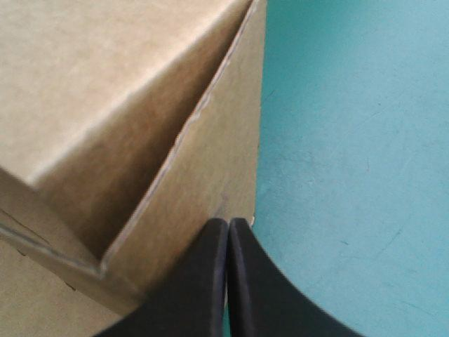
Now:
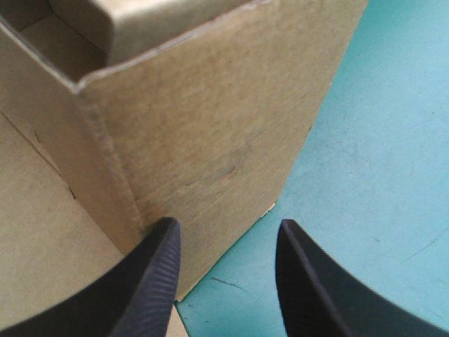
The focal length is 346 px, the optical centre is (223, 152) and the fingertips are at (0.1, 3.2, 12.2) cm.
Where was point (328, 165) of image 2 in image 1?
[288, 177]
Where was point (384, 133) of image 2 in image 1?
[335, 134]
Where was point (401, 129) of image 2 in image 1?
[352, 127]
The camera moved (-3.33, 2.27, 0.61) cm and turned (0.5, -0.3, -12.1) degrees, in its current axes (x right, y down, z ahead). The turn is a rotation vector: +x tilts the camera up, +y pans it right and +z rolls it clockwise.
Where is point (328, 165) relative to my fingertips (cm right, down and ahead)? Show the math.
Same point in image 1: (288, 177)
Lens distortion: small
Corrected for the turn = (288, 177) rotated by (-0.5, 0.3, 12.1) degrees = (283, 193)
Parallax in x = 283 - 328 = -45 px
Pixels from centre = 283 - 223 = 60 px
Depth = (focal length * move right - pixels from centre * move ahead) / parallax = (346 * (-3.33) - 60 * 0.61) / (-45) = (-1152.18 - 36.6) / (-45) = -1188.78 / (-45) = 26.4 cm
Right of the camera = (x - centre x) * depth / focal length = (328 - 223) * 26.4 / 346 = 8.0 cm
Down from the camera = (y - centre y) * depth / focal length = (165 - 152) * 26.4 / 346 = 1.0 cm
From the fingertips = (right, down, depth) - fingertips = (8.0, 1.0, 26.4) - (0.1, 3.2, 12.2) = (7.9, -2.2, 14.2) cm
Between the fingers? no
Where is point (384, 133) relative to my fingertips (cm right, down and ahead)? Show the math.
Same point in image 1: (335, 134)
Lens distortion: small
Corrected for the turn = (335, 134) rotated by (-0.5, 0.3, 12.1) degrees = (338, 161)
Parallax in x = 338 - 384 = -46 px
Pixels from centre = 338 - 223 = 115 px
Depth = (focal length * move right - pixels from centre * move ahead) / parallax = (346 * (-3.33) - 115 * 0.61) / (-46) = (-1152.18 - 70.15) / (-46) = -1222.33 / (-46) = 26.6 cm
Right of the camera = (x - centre x) * depth / focal length = (384 - 223) * 26.6 / 346 = 12.4 cm
Down from the camera = (y - centre y) * depth / focal length = (133 - 152) * 26.6 / 346 = -1.5 cm
From the fingertips = (right, down, depth) - fingertips = (12.4, -1.5, 26.6) - (0.1, 3.2, 12.2) = (12.3, -4.7, 14.4) cm
Between the fingers? no
